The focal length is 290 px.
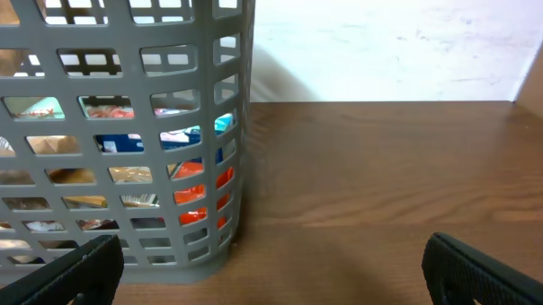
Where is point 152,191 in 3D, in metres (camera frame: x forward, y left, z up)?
(0.179, 0.073, -0.024)

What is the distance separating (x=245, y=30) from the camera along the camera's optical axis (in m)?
0.160

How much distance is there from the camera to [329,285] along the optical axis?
267 millimetres

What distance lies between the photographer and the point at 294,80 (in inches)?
23.71

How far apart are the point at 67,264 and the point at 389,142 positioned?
481mm

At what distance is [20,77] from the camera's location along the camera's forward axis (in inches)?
5.18

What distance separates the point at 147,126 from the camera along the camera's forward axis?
5.90 inches

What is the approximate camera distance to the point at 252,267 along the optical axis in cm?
28.3

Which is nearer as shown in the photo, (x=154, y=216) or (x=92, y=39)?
(x=92, y=39)

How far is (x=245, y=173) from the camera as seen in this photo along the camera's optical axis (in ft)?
1.353

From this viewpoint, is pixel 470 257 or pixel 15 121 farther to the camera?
pixel 15 121

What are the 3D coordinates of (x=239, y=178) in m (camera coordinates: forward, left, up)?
(0.233, 0.026, -0.020)

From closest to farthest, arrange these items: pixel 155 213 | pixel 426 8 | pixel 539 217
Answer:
pixel 155 213 < pixel 539 217 < pixel 426 8

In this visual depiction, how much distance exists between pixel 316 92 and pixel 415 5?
9.36 inches

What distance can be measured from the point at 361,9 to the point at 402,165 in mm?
300

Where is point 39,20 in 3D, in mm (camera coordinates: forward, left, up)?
(117, 94, 54)

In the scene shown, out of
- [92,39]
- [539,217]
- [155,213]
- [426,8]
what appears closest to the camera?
[92,39]

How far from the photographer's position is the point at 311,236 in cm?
31.5

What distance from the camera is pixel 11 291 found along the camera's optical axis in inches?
2.50

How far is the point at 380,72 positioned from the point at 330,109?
0.425 ft

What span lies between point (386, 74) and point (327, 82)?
12.0 cm

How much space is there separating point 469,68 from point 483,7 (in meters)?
0.114

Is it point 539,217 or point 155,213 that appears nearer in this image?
point 155,213
